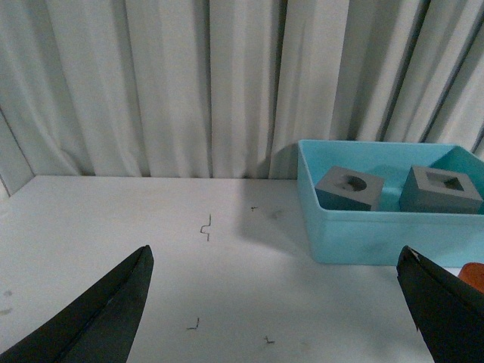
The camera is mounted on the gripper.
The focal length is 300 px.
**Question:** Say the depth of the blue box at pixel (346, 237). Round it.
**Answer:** 41 centimetres

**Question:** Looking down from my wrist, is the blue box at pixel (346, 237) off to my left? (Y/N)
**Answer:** N

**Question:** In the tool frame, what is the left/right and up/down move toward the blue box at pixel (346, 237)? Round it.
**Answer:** right: 14 centimetres, down: 20 centimetres

